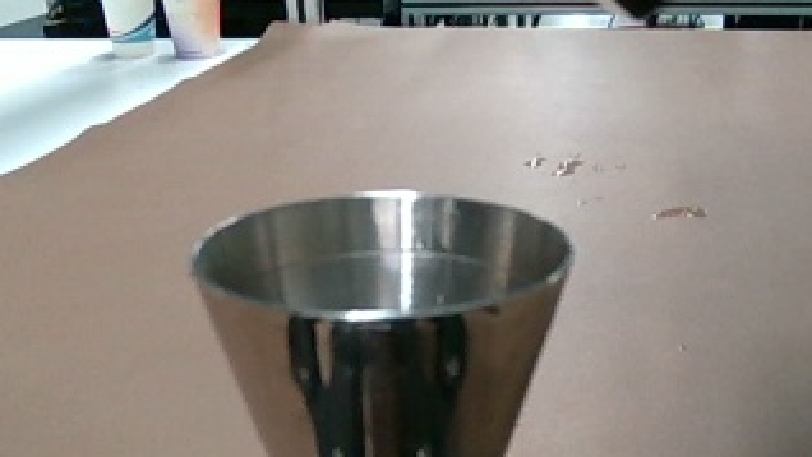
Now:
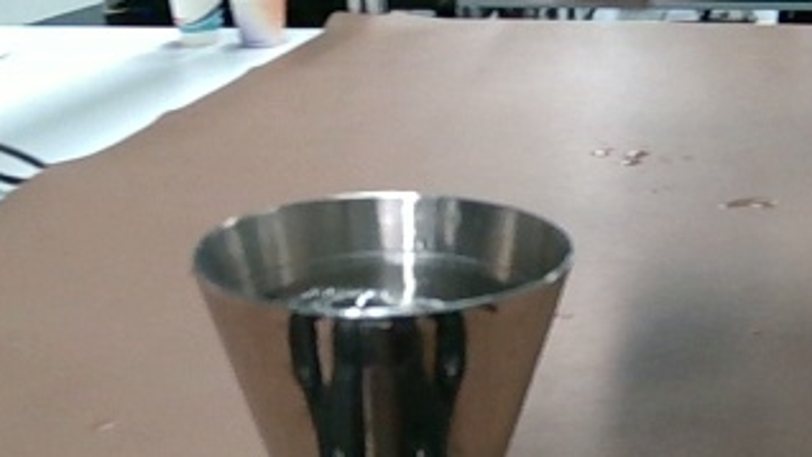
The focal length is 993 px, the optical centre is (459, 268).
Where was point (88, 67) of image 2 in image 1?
[12, 81]
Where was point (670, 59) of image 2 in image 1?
[609, 66]
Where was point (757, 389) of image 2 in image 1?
[681, 407]
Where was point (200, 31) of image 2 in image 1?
[134, 43]
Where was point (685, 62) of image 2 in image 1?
[624, 68]
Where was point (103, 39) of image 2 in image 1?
[33, 52]
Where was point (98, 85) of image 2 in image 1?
[25, 99]
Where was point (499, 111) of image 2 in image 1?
[434, 121]
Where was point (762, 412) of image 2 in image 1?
[685, 432]
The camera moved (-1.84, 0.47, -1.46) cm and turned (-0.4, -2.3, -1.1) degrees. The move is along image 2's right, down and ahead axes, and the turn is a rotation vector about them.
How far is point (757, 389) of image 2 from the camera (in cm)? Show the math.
Match in image 1: (681, 407)
Lens distortion: small
With the camera's turn undone = (681, 407) rotated by (0.4, 2.3, 1.1) degrees = (720, 406)
Parallax in x = 720 - 757 = -37 px
Pixels from centre = 720 - 459 = 261 px
Depth = (focal length * move right - pixels from centre * move ahead) / parallax = (993 * (-1.84) - 261 * (-1.46)) / (-37) = (-1827.12 - (-381.06)) / (-37) = -1446.06 / (-37) = 39.1 cm
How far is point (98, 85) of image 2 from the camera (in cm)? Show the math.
Match in image 1: (25, 99)
Lens distortion: small
With the camera's turn undone = (25, 99) rotated by (0.4, 2.3, 1.1) degrees = (74, 87)
Parallax in x = 74 - 98 = -24 px
Pixels from centre = 74 - 459 = -385 px
Depth = (focal length * move right - pixels from centre * move ahead) / parallax = (993 * (-1.84) - (-385) * (-1.46)) / (-24) = (-1827.12 - 562.1) / (-24) = -2389.22 / (-24) = 99.6 cm
